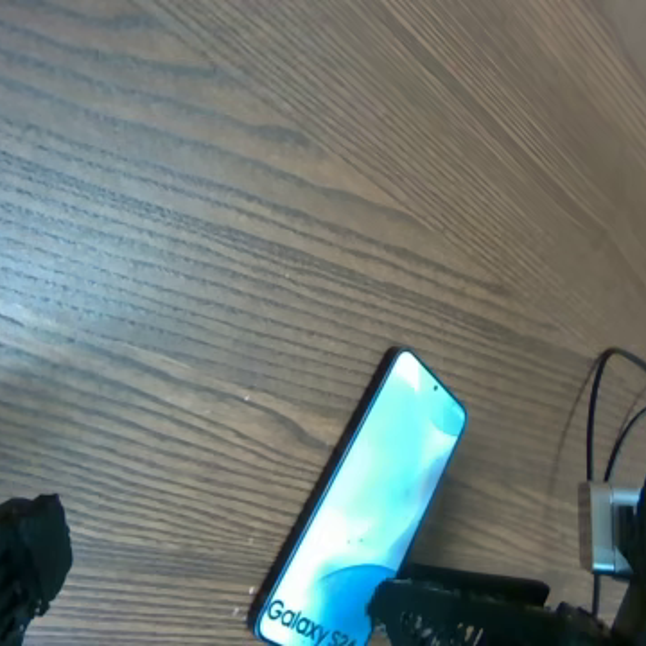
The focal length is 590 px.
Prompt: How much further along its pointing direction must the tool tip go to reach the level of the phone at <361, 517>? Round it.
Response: 15 cm

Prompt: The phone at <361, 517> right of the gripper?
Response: Yes

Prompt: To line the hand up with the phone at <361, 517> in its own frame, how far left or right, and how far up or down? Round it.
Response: Right by 2 cm, then down by 15 cm

